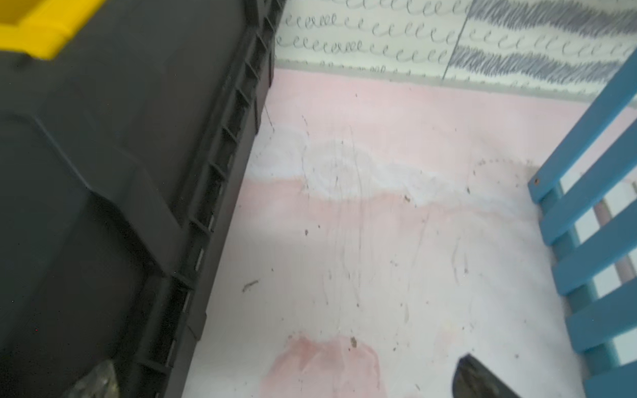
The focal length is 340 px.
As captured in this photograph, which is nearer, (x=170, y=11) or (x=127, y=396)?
(x=127, y=396)

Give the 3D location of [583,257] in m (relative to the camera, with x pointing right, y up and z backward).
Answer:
(0.173, -0.035, -0.246)

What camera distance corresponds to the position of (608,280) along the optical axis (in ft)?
0.832

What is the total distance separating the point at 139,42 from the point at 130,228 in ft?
0.226

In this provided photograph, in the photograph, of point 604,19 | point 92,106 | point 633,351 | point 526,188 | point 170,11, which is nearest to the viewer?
point 92,106

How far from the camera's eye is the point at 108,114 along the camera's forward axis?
108mm

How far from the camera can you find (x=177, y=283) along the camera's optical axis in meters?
0.145

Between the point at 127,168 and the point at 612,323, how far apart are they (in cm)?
26.8

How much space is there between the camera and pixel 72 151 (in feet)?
0.310

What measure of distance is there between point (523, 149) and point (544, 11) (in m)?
0.138

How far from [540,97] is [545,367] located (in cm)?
27.5

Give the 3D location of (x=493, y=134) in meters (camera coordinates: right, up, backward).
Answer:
(0.172, 0.061, -0.359)

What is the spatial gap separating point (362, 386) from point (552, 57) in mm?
387

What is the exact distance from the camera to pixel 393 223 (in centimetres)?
29.2

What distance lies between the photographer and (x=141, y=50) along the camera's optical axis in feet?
0.413

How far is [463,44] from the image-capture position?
0.398 m

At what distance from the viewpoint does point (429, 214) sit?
0.987ft

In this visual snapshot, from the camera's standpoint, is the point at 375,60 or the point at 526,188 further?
the point at 375,60

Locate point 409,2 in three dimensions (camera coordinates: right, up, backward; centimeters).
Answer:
(9.5, 19.7, -36.9)

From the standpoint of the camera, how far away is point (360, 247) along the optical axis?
0.278 metres

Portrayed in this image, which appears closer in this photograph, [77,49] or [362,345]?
[77,49]

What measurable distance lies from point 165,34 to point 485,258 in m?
0.263

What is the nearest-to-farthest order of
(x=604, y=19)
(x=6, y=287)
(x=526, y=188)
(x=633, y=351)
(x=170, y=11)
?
(x=6, y=287), (x=170, y=11), (x=633, y=351), (x=526, y=188), (x=604, y=19)
